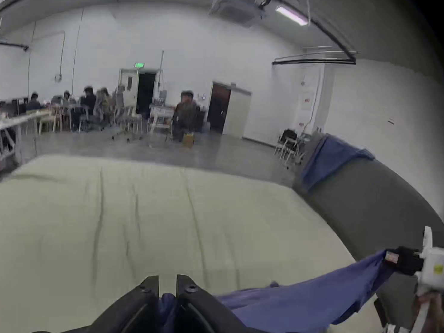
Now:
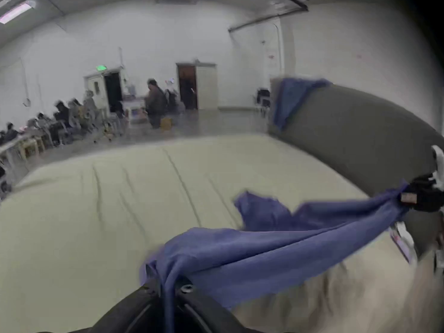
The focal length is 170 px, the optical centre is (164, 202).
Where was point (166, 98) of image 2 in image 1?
[196, 115]
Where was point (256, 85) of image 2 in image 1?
[285, 124]
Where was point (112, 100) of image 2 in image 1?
[140, 101]
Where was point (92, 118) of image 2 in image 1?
[116, 113]
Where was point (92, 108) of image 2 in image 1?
[120, 103]
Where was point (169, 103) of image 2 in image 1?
[197, 120]
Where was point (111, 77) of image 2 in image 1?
[145, 76]
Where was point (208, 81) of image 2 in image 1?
[239, 108]
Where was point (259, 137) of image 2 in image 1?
[283, 191]
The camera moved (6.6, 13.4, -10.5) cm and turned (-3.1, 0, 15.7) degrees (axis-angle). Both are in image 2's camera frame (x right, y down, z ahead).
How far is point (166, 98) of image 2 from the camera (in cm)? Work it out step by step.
In image 1: (196, 115)
Lens distortion: too large to triangulate
Depth by eye ~ 363.7 cm
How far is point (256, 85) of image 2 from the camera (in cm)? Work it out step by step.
In image 1: (285, 124)
Lens distortion: too large to triangulate
Depth by eye ~ 575.0 cm
